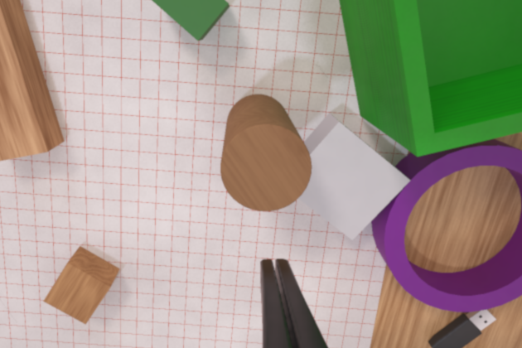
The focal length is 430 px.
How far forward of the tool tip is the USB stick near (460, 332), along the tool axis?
128 mm forward.

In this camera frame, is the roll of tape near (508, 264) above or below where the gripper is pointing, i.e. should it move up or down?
In the picture, down.

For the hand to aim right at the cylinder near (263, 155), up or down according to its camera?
That's a move up.

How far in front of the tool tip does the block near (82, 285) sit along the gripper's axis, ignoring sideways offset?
Approximately 121 mm.

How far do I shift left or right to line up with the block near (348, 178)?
Looks like 50 mm right.

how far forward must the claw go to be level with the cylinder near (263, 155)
59 mm or so.

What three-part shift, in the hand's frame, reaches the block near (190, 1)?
It's 29 mm left, 68 mm up and 112 mm forward.

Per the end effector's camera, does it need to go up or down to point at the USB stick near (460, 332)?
Go down to aim at the USB stick near (460, 332).

